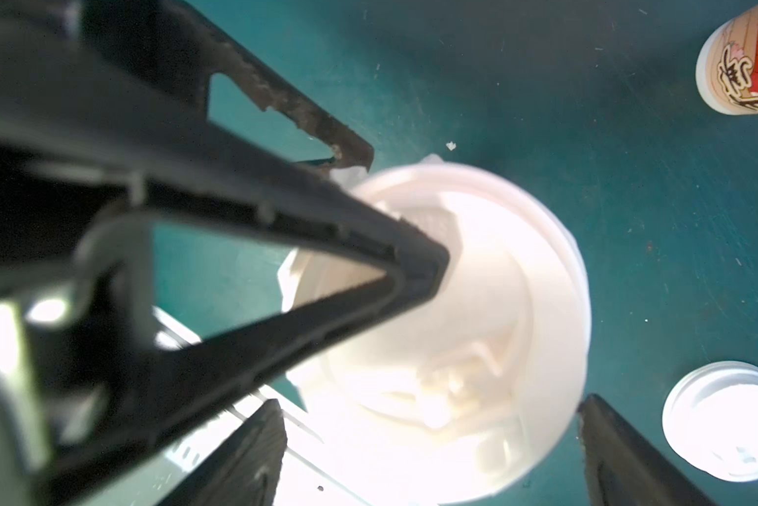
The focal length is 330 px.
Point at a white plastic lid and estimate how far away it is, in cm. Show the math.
Pixel: (489, 338)
Endpoints: (397, 492), (505, 180)
Span in the image = √((505 - 397)² + (492 - 180)²) = 330 px
Physical span ≈ 8.6 cm
Depth = focal length · physical span / span in the image = 330 · 8.6 / 330 = 8.6 cm
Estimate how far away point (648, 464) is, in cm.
7.0
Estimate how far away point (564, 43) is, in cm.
24.0
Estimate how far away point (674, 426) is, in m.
0.27
